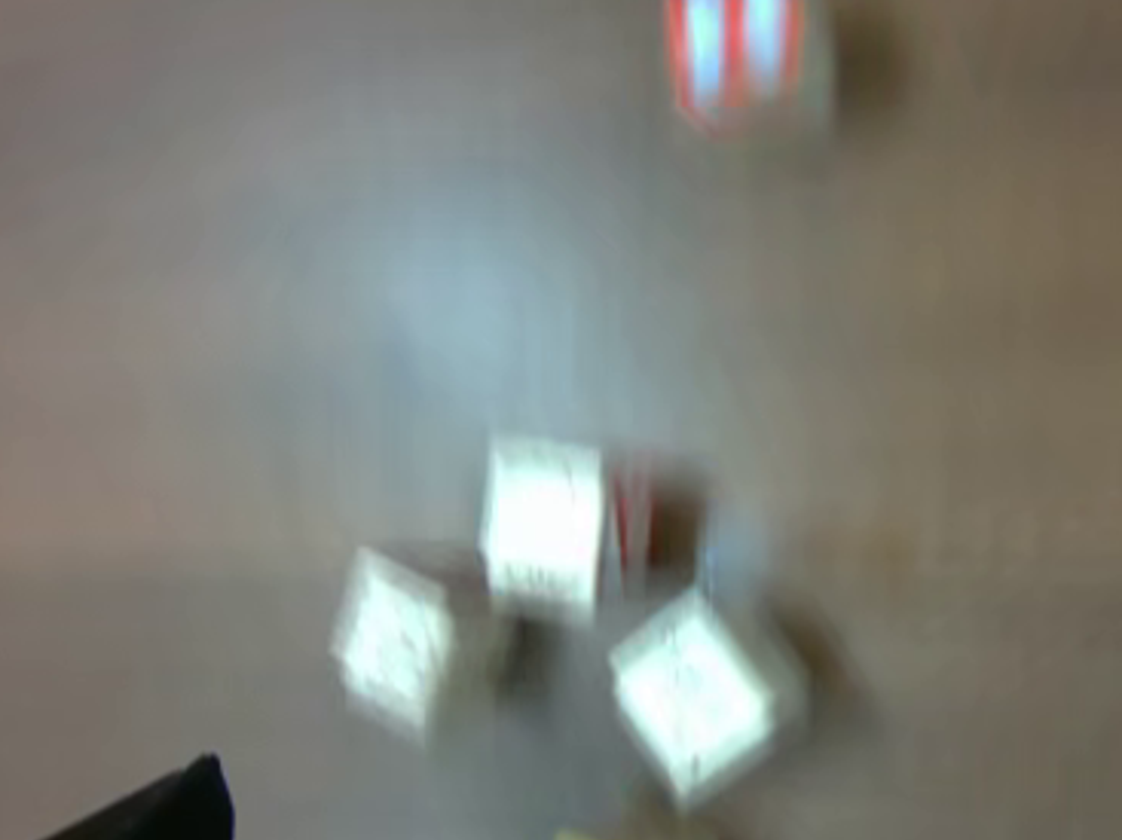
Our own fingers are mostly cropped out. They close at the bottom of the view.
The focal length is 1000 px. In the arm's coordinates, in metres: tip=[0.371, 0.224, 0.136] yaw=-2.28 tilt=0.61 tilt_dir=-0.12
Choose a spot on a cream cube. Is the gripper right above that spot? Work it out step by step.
Cream cube: pixel (707, 670)
Spot straight below the gripper: (938, 648)
Offset right in the picture ≈ -0.046 m
Offset up in the picture ≈ -0.004 m
Picture right, in the arm's axes = (cos(yaw), sin(yaw)) = (cos(-2.28), sin(-2.28)) = (-0.651, -0.759)
Picture up, in the arm's axes = (-sin(yaw), cos(yaw)) = (0.759, -0.651)
Move = offset right * picture right + offset up * picture up = -0.046 * (-0.651, -0.759) + (-0.004) * (0.759, -0.651) = (0.027, 0.038) m
Goal = tip + move = (0.371, 0.224) + (0.027, 0.038) = (0.398, 0.262) m
Length of the move = sqrt(0.027^2 + 0.038^2) = 0.047 m
Lined up (within 0.02 m)? 0.047 >= 0.02, so no
